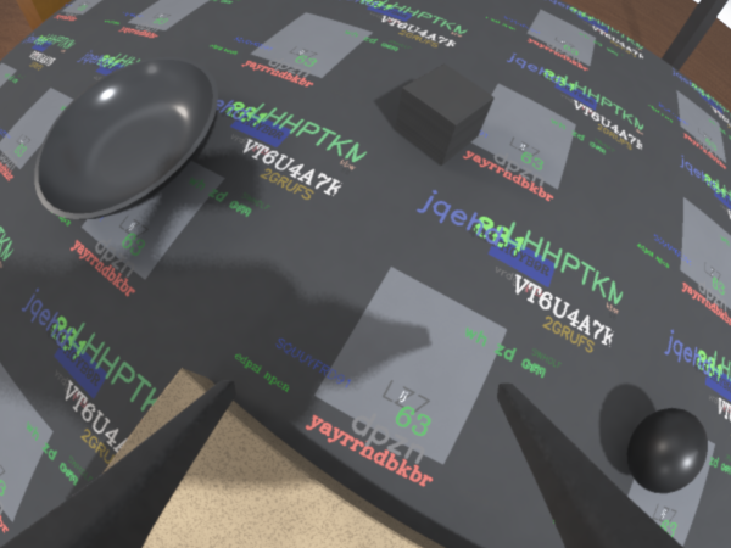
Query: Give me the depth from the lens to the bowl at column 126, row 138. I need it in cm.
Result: Roughly 20.5 centimetres.
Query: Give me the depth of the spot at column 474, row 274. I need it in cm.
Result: Roughly 18.5 centimetres.
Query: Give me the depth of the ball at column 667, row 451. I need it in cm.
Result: Roughly 11.9 centimetres.
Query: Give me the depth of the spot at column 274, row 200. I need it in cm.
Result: Roughly 19.5 centimetres.
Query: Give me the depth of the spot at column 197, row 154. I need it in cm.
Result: Roughly 20.6 centimetres.
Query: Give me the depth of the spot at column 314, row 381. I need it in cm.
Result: Roughly 16.2 centimetres.
